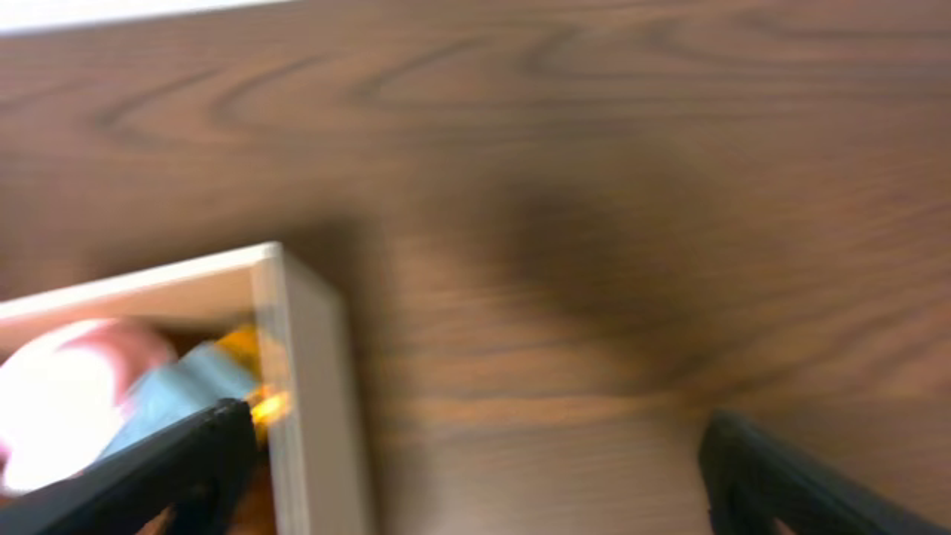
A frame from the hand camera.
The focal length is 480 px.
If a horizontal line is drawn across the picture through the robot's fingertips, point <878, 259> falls above it.
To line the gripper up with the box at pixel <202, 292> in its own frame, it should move 12.9 centimeters left and 3.5 centimeters down.
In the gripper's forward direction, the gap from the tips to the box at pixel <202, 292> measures 13.0 centimeters.
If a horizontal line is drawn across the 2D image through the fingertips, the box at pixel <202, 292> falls above it.
